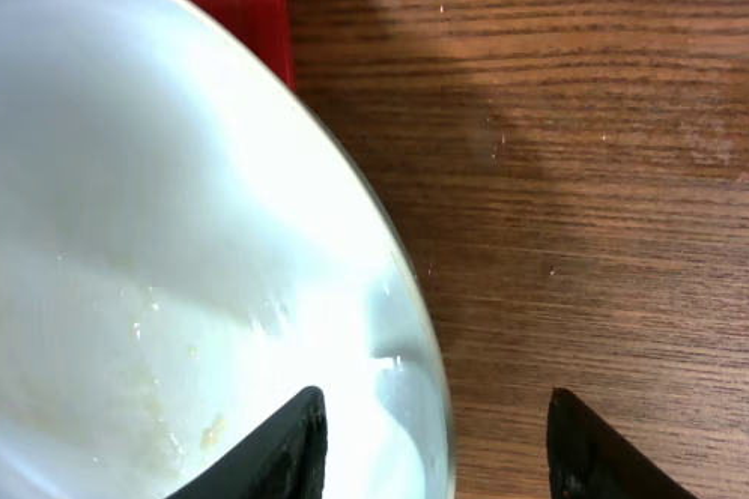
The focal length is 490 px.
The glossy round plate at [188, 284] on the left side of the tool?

Yep.

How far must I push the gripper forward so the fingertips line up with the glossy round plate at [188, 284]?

0.031 m.

